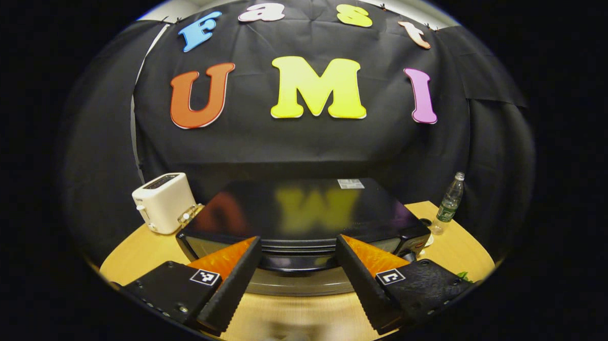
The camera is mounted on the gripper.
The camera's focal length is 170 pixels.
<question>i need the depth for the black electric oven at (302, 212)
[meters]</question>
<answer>0.199</answer>
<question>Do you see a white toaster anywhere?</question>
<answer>yes</answer>
